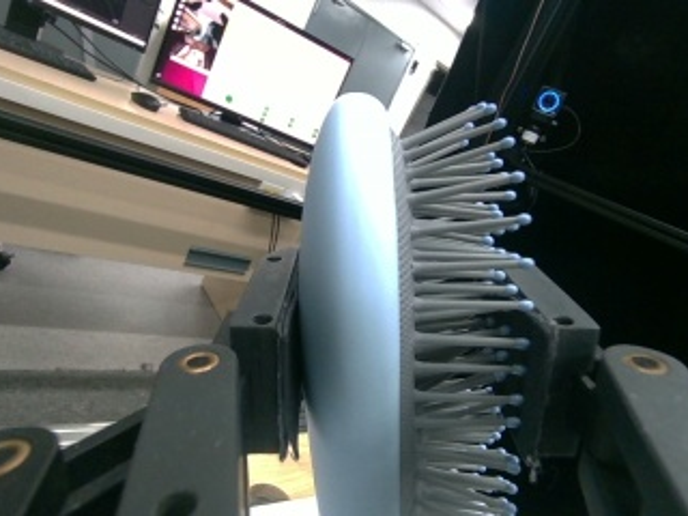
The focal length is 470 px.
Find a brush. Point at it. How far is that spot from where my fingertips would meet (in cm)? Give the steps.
Where the fingertips would meet: at (382, 288), depth ~ 11.4 cm
Brush: at (409, 295), depth ~ 8.4 cm
Forward = object depth - fingertip depth = 8.4 - 11.4 = -3.0 cm
Right of the fingertips ~ 0.2 cm
Down from the fingertips ~ -0.1 cm
Distance = sqrt(forward**2 + right**2 + down**2) = sqrt((-3.0)**2 + 0.2**2 + (-0.1)**2) = 3.0 cm
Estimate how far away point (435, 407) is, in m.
0.085
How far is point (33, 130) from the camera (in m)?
0.793
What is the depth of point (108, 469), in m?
0.067
